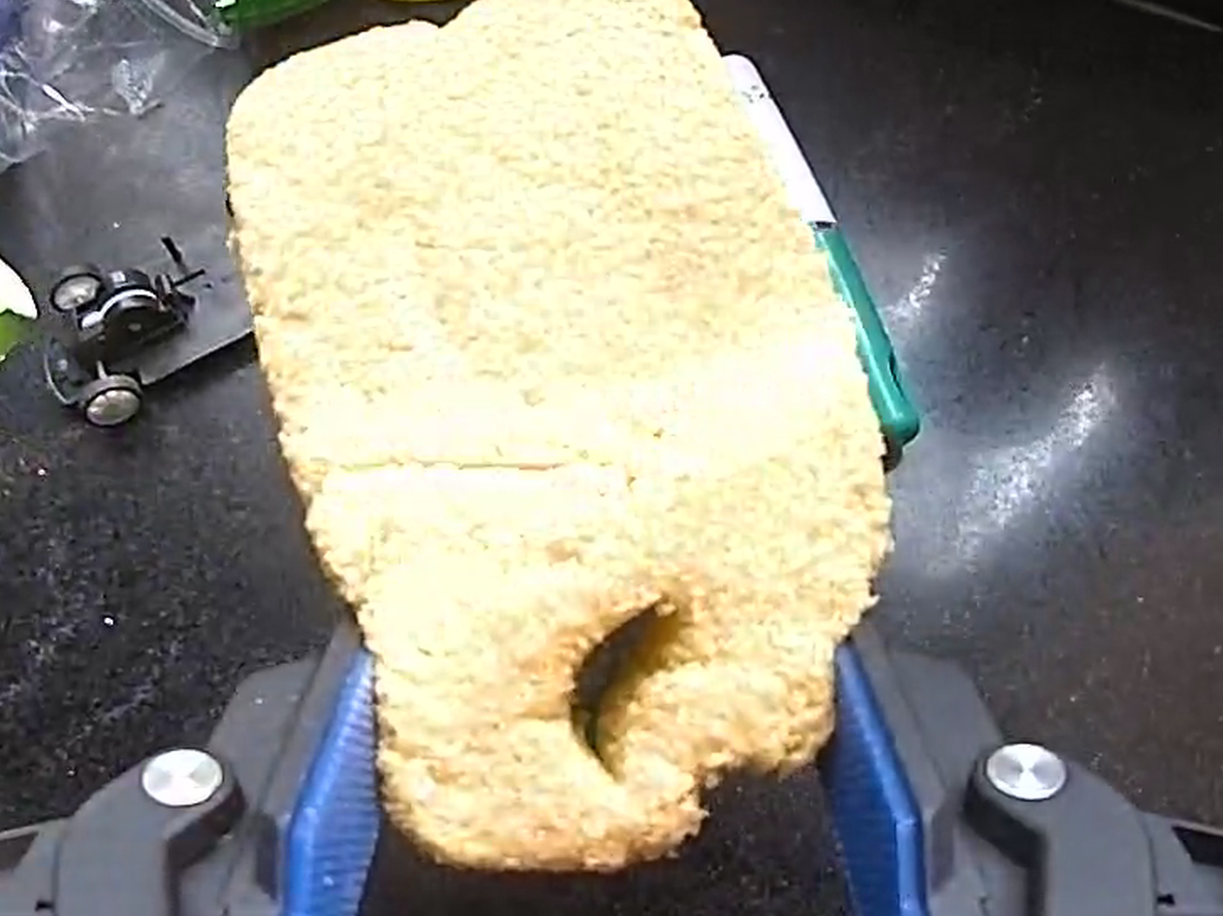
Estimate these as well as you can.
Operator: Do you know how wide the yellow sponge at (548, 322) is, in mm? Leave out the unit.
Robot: 60
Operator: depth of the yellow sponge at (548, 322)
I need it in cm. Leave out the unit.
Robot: 11.0
